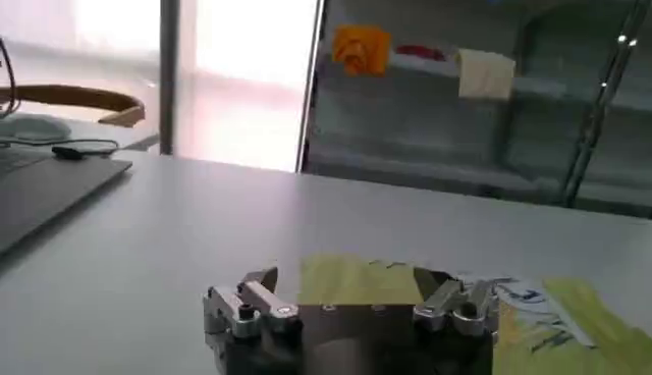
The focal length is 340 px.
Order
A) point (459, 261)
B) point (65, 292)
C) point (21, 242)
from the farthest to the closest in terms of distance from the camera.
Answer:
point (459, 261)
point (21, 242)
point (65, 292)

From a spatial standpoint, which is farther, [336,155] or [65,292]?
[336,155]

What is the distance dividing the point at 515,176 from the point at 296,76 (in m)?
1.074

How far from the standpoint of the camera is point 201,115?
5.605ft

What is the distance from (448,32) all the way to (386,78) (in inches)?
13.50

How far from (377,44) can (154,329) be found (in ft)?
3.533

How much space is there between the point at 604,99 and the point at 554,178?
1.012 ft

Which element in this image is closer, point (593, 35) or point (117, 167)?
point (117, 167)

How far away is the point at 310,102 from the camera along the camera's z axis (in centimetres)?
104.1

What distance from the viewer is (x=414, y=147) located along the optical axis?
1.522m

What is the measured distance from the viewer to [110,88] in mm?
1664

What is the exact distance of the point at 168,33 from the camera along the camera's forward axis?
157.7 cm

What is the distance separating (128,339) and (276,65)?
1.587m

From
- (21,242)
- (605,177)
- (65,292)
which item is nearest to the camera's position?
(65,292)

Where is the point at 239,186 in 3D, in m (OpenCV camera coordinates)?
(-0.137, -0.007, 0.530)

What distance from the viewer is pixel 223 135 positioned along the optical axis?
1739mm

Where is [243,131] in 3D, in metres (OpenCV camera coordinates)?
(-0.428, -0.308, 1.733)

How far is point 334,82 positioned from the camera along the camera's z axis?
1.478 meters

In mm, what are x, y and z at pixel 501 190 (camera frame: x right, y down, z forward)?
(803, -8, 1539)

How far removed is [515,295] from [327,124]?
128.3 cm

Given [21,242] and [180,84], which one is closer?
[21,242]

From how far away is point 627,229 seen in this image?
0.639m

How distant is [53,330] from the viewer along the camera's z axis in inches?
8.41
